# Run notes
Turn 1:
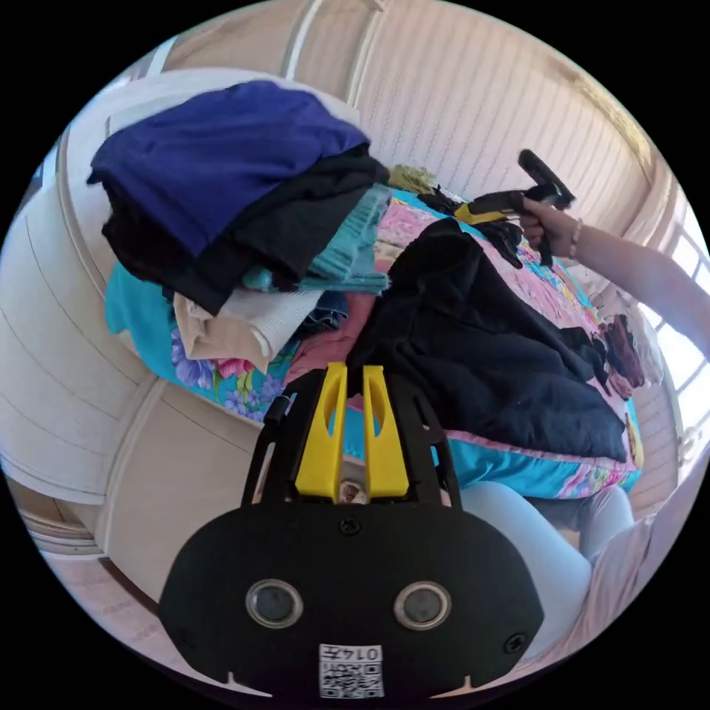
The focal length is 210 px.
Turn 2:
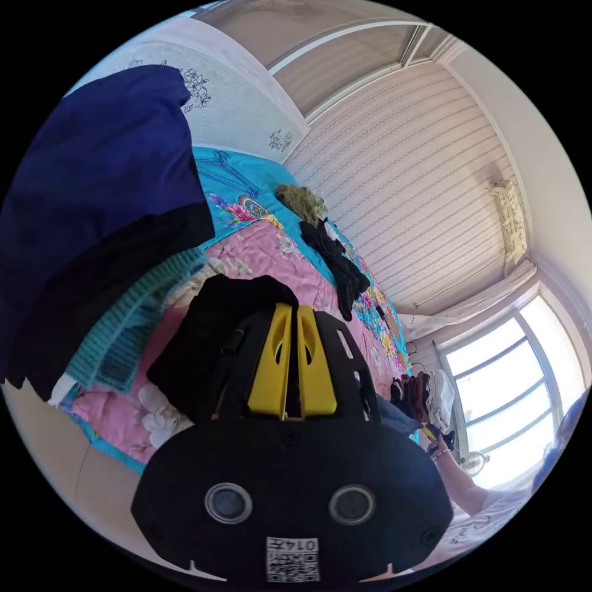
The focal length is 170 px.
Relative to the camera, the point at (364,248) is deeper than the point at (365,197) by fourteen inches.
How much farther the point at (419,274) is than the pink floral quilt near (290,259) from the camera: forty-seven inches.
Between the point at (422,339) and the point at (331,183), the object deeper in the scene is the point at (422,339).
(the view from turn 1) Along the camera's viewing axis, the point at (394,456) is three inches out.
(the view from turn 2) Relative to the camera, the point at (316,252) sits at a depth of thirty-seven inches.
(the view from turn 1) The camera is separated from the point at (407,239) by twenty inches.
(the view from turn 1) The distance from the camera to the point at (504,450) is eleven inches.
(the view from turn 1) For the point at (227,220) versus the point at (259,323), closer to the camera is the point at (227,220).
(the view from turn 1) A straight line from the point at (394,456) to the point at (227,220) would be seven inches long.
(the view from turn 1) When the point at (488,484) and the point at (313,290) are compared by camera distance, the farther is the point at (488,484).
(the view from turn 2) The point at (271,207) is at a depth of thirty-three inches.
